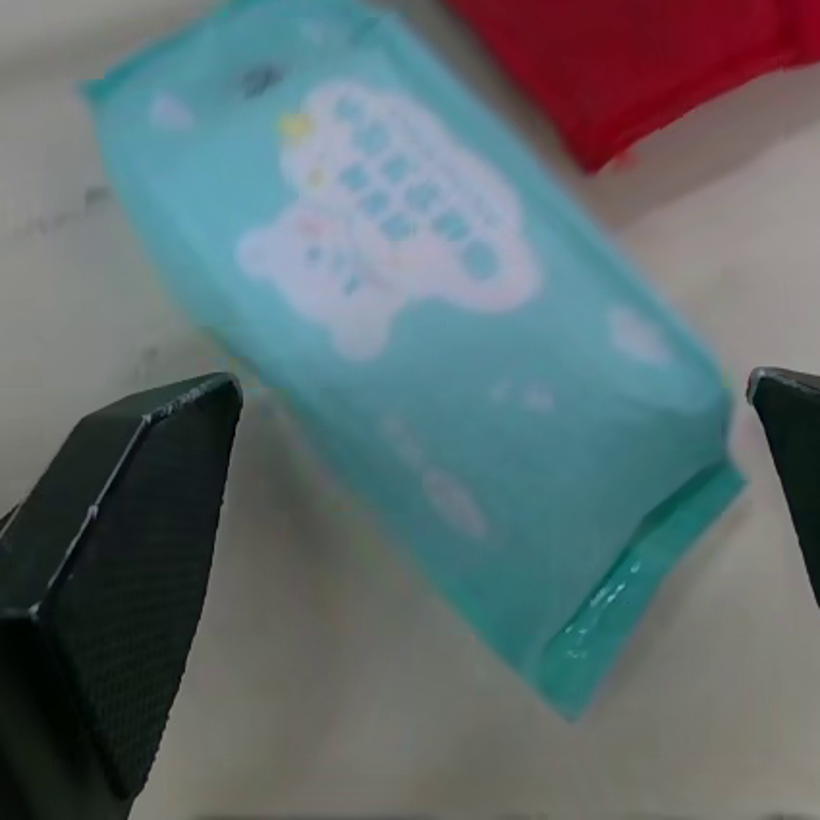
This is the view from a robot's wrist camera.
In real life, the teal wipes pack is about 10 centimetres long.
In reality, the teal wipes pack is 5 centimetres wide.
